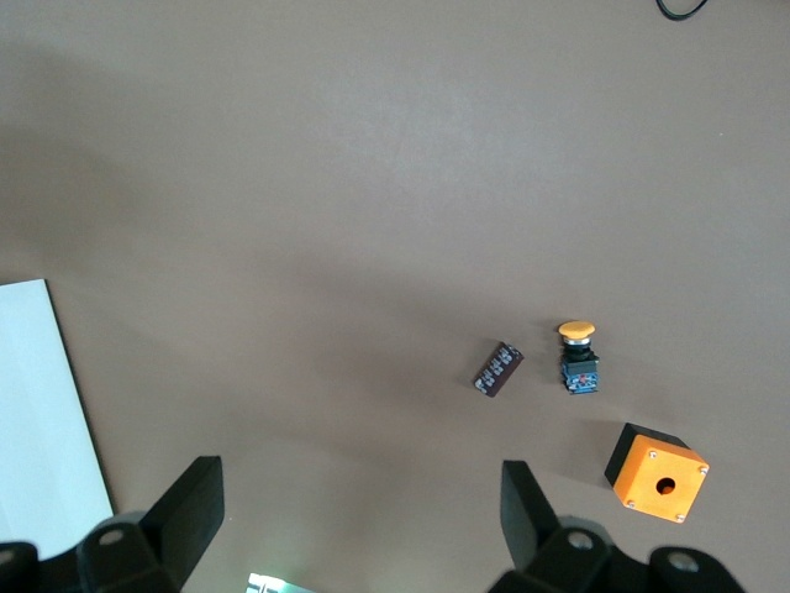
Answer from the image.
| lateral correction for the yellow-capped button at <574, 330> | right |
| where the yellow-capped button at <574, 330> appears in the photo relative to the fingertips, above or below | above |
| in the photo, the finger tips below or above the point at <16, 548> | above |
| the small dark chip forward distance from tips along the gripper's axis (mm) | 381 |
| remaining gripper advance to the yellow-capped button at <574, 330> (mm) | 373 |
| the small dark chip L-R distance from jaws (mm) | right: 139 |
